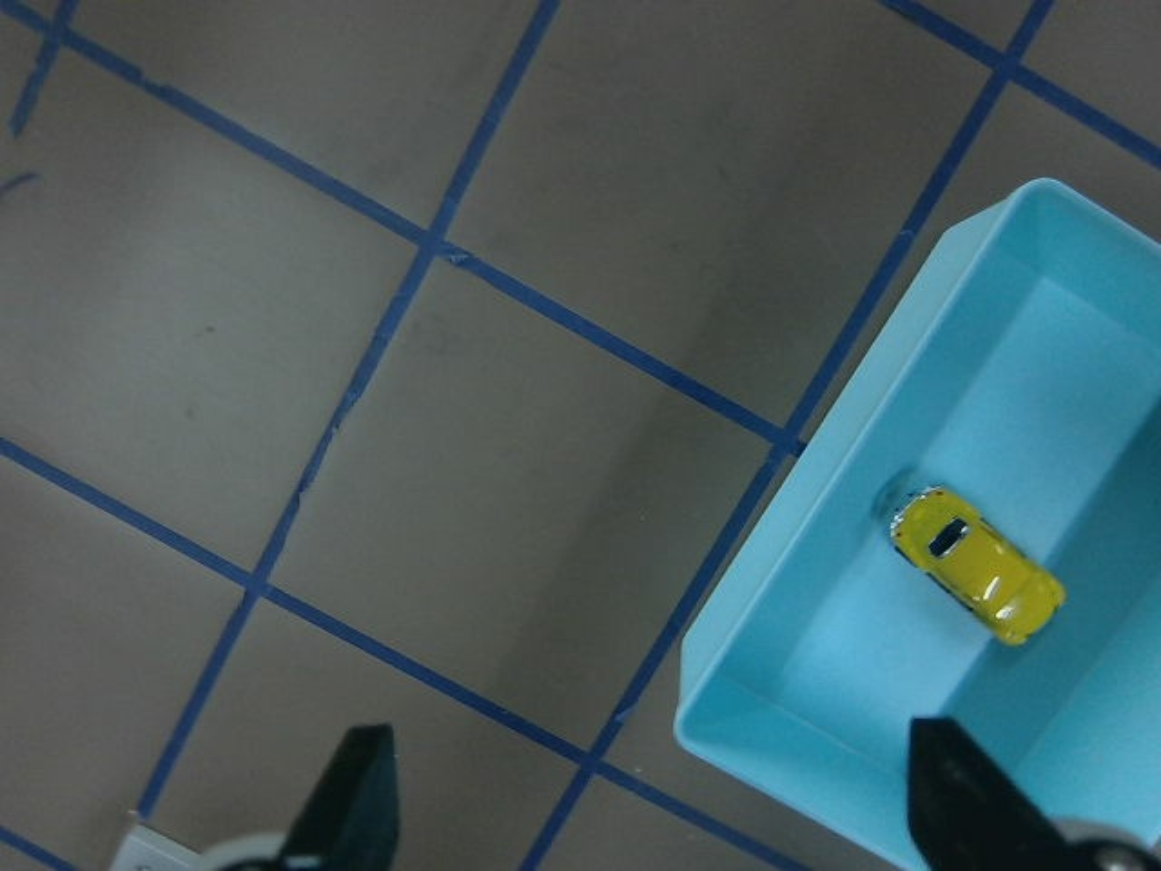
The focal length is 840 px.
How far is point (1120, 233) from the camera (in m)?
0.370
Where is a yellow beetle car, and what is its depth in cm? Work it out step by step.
Position in the image: (940, 534)
Opposite edges: (905, 503), (1044, 622)
Span in the image = √((1044 - 905)² + (622 - 503)²) = 183 px
True span ≈ 10.4 cm
Depth = focal length · true span / span in the image = 840 · 10.4 / 183 = 47.7 cm
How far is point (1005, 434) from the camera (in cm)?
48.5
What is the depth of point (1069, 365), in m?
0.477
